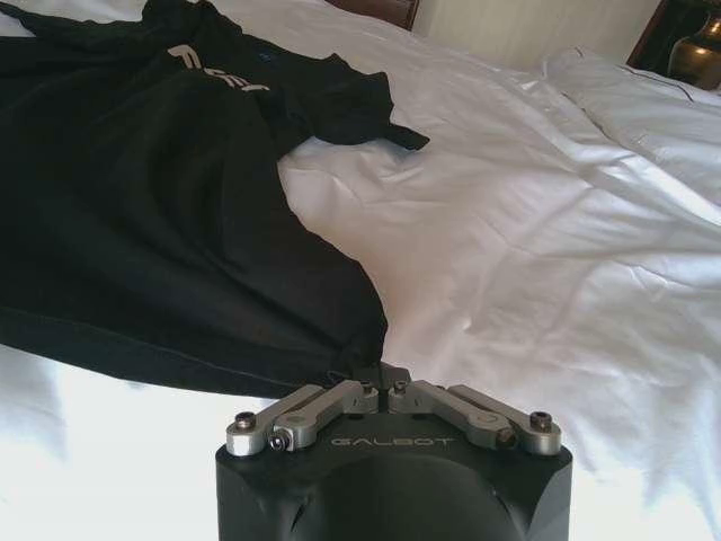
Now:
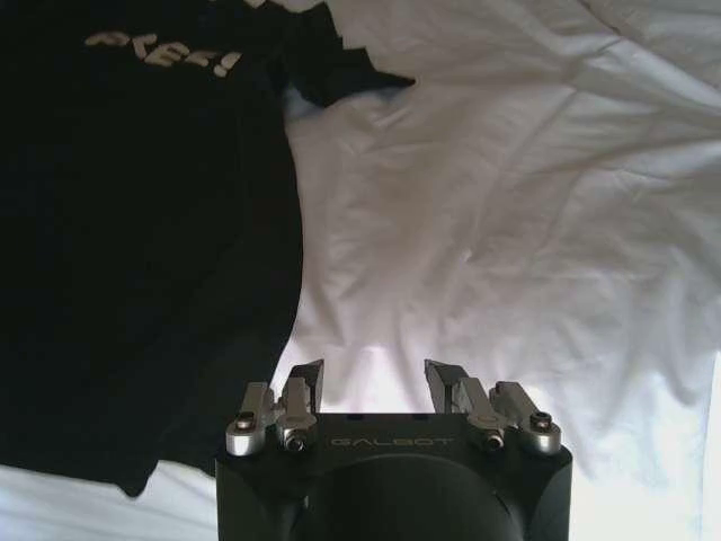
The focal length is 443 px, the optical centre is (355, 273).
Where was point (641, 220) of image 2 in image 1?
[662, 321]
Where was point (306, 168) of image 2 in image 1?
[302, 203]
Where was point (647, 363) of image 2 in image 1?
[673, 489]
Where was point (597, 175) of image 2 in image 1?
[614, 268]
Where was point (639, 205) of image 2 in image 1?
[659, 306]
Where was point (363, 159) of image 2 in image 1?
[365, 207]
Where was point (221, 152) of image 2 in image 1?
[212, 170]
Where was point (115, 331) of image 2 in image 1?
[19, 333]
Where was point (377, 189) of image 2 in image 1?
[375, 239]
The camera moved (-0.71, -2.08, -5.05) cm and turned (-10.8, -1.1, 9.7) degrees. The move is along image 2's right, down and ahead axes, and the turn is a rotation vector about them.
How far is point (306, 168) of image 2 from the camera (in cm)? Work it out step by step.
Same point in image 1: (302, 203)
Lens distortion: small
With the camera's turn undone = (302, 203) rotated by (10.8, 1.1, -9.7) degrees = (289, 124)
Shift in y = 124 - 168 = -44 px
Pixels from centre = 124 - 273 = -149 px
Depth = (focal length · move down - pixels from centre · move ahead) / shift = (443 · (-2.08) - (-149) · (-5.05)) / (-44) = (-921.44 - 752.45) / (-44) = -1673.89 / (-44) = 38.0 cm
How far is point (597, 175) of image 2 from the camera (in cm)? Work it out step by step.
Same point in image 1: (614, 268)
Lens distortion: small
With the camera's turn undone = (614, 268) rotated by (10.8, 1.1, -9.7) degrees = (622, 136)
Shift in y = 136 - 175 = -39 px
Pixels from centre = 136 - 273 = -137 px
Depth = (focal length · move down - pixels from centre · move ahead) / shift = (443 · (-2.08) - (-137) · (-5.05)) / (-39) = (-921.44 - 691.85) / (-39) = -1613.29 / (-39) = 41.4 cm
